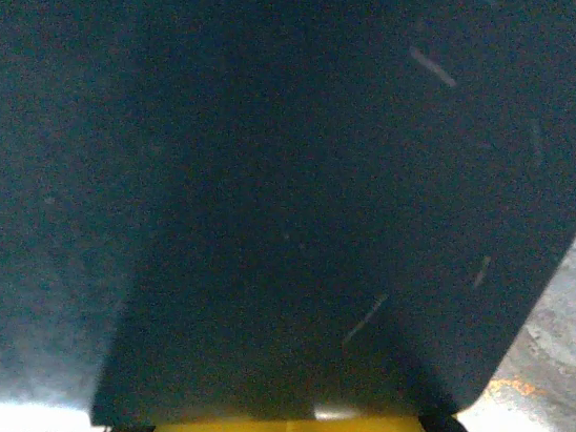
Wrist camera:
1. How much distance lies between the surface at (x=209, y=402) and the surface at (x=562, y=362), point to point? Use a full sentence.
The actual distance between the surface at (x=209, y=402) and the surface at (x=562, y=362) is close to 6.7 cm.
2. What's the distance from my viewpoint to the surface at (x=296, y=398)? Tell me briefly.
The surface at (x=296, y=398) sits 6.5 cm from the camera.
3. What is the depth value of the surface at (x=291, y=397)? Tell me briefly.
The depth at the surface at (x=291, y=397) is 6.5 cm.
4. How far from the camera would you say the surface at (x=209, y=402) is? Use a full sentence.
The surface at (x=209, y=402) appears at a camera distance of 6.4 cm.
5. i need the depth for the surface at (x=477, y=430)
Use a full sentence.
Measured from the camera, the surface at (x=477, y=430) is 9.6 cm away.
